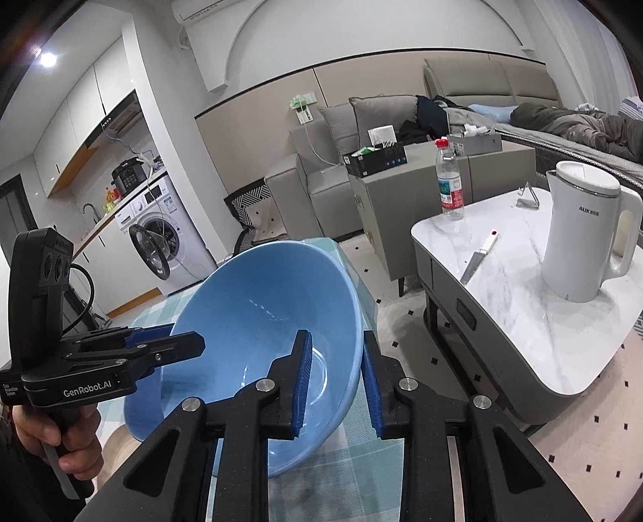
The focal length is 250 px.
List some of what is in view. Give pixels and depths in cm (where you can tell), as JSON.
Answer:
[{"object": "marble side table", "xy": [523, 305], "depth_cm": 33.9}, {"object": "white kettle", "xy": [583, 241]}, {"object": "water bottle", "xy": [450, 185]}, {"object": "knife", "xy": [478, 257], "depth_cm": 46.8}]

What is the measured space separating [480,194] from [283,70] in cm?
176.9

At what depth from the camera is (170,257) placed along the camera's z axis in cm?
155.4

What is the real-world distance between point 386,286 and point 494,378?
0.686 metres

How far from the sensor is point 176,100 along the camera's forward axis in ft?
3.956

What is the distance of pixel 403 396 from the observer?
0.072 metres

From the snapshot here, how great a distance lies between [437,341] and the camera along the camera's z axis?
0.730m

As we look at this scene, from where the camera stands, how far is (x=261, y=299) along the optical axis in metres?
0.205

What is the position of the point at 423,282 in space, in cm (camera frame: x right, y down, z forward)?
(26.3, 1.4, 68.4)

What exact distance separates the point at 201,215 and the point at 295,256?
161.6 centimetres

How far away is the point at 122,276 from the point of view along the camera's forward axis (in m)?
1.679

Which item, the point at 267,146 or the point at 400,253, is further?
the point at 267,146

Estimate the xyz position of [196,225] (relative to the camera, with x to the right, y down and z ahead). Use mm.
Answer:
(-955, -364, 1514)

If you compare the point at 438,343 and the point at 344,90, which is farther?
the point at 344,90

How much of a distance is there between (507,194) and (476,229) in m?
0.286

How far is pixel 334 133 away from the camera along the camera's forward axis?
1499mm

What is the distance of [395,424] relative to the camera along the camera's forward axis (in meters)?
0.064

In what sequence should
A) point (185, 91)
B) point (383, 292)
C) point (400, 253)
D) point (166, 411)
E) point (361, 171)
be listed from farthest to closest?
point (185, 91) > point (383, 292) > point (400, 253) > point (361, 171) > point (166, 411)
